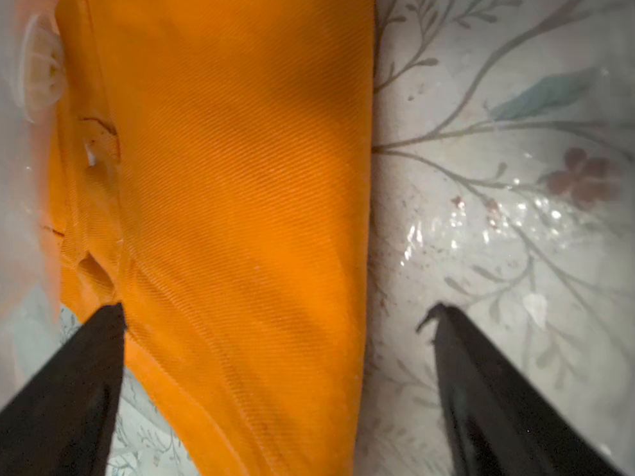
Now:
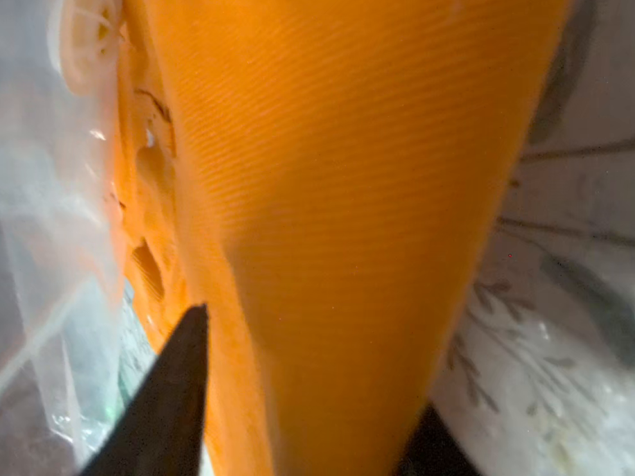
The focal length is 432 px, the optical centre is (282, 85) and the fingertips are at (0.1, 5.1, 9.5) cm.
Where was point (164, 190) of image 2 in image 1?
[110, 193]
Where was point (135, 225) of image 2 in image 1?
[77, 242]
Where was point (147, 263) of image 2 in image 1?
[93, 268]
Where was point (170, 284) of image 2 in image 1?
[119, 275]
